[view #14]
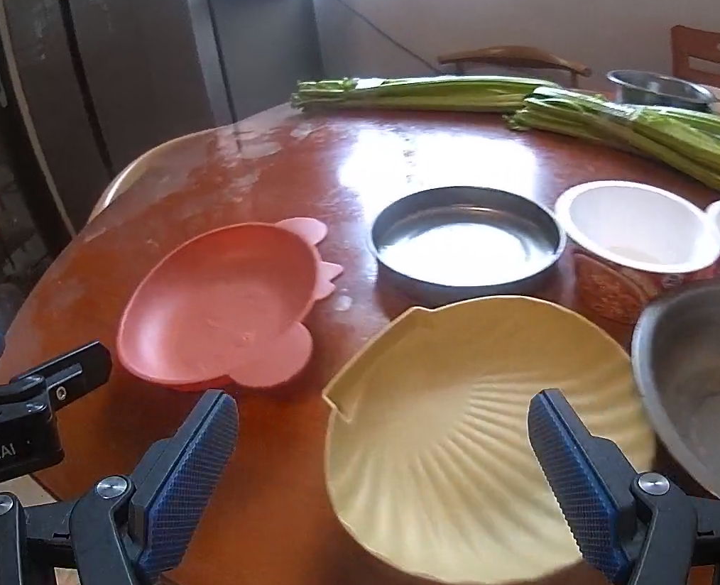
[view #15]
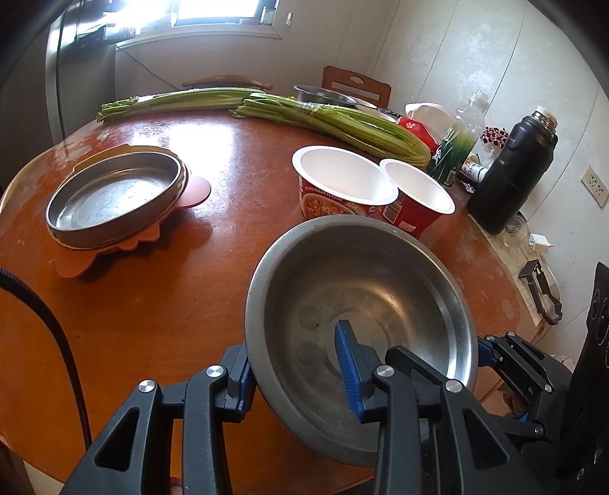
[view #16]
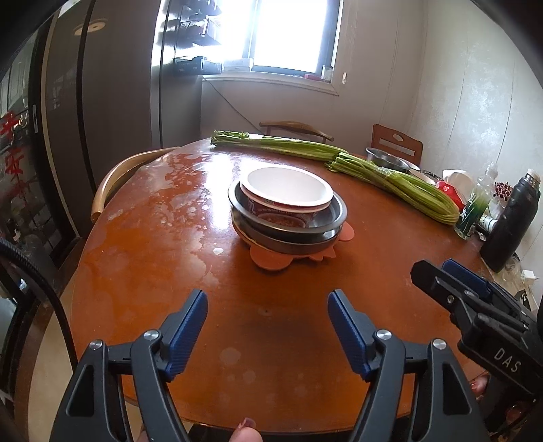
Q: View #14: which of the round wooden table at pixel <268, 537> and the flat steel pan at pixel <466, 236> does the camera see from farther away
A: The flat steel pan
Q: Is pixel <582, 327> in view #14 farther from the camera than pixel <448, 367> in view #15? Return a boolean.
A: True
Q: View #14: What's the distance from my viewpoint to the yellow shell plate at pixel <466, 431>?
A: Around 19.3 cm
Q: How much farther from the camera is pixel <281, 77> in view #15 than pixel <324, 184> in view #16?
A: 76.1 cm
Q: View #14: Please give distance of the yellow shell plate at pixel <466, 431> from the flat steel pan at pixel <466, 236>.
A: Around 17.4 cm
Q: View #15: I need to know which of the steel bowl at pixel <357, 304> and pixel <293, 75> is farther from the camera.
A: Pixel <293, 75>
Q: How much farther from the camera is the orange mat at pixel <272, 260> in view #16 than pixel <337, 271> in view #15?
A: 6.4 cm
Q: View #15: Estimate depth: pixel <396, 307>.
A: Around 16.4 cm
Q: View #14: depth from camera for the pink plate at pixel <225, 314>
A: Around 28.7 cm
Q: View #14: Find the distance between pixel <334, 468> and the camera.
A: Around 16.6 cm
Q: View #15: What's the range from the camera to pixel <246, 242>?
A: Around 19.9 cm
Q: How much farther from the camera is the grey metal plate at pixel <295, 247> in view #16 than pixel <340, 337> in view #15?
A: 11.0 cm
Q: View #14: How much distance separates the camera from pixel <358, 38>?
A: Around 132.4 cm
